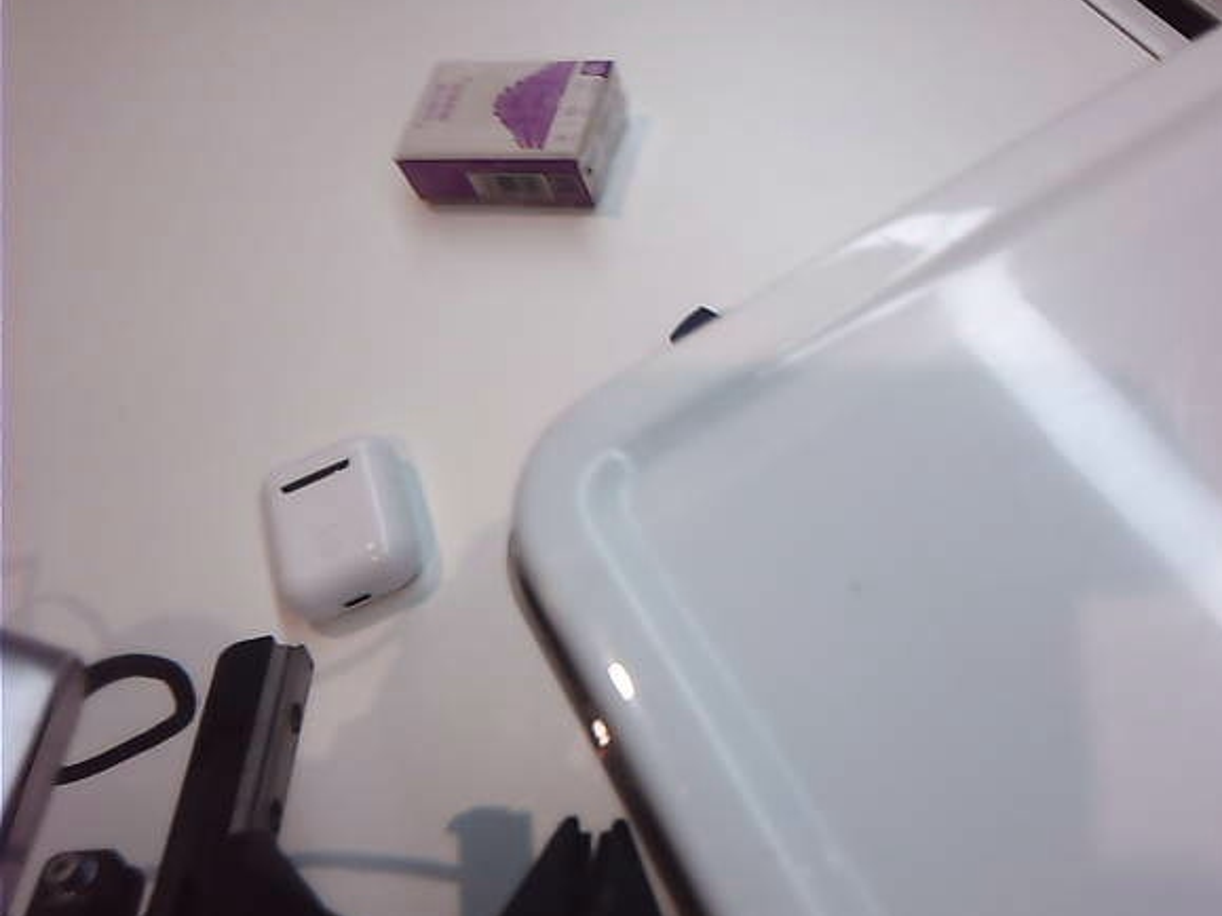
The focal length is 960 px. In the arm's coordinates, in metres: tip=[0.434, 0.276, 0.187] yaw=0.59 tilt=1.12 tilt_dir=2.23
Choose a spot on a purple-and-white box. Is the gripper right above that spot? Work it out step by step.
Purple-and-white box: pixel (509, 129)
Spot straight below the gripper: below the image
Gap right in the image: about -0.081 m
Gap up in the image: about 0.277 m
Image right, in the arm's axes = (cos(yaw), sin(yaw)) = (cos(0.59), sin(0.59)) = (0.831, 0.556)
Image up, in the arm's axes = (-sin(yaw), cos(yaw)) = (-0.556, 0.831)
Move = gap right * image right + gap up * image up = -0.081 * (0.831, 0.556) + 0.277 * (-0.556, 0.831) = (-0.221, 0.185) m
Goal = tip + move = (0.434, 0.276) + (-0.221, 0.185) = (0.213, 0.461) m
Length of the move = sqrt((-0.221)^2 + 0.185^2) = 0.288 m
Lined up (within 0.02 m)? 0.288 >= 0.02, so no
